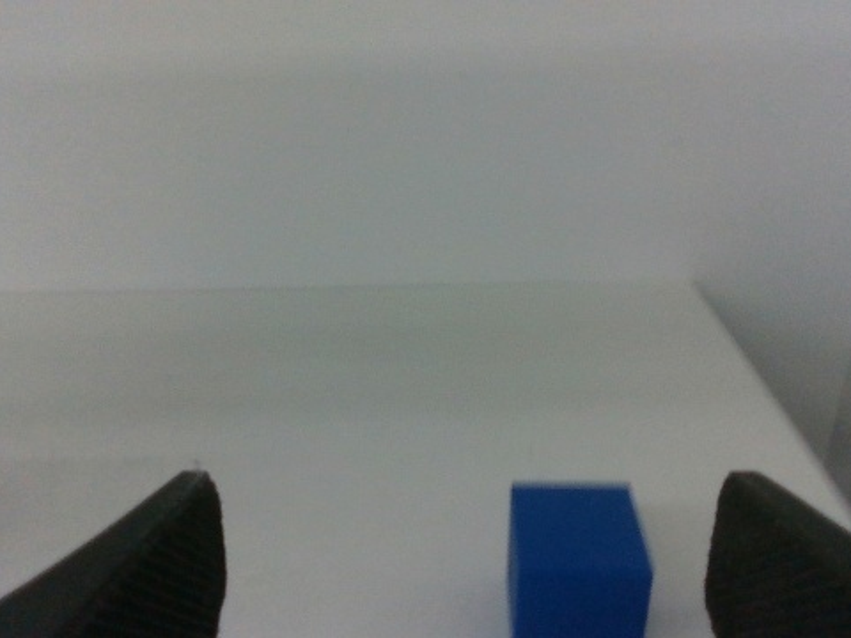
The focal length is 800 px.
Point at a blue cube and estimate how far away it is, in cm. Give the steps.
Location: (578, 559)
Edges: (509, 560), (649, 560)
Span in pixels = 649 − 509 = 140 px
Actual span ≈ 5.1 cm
Depth = focal length × actual span / span in pixels = 800 × 5.1 / 140 = 29.1 cm
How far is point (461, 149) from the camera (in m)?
0.600
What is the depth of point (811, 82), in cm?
57.7
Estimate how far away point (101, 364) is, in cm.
55.3
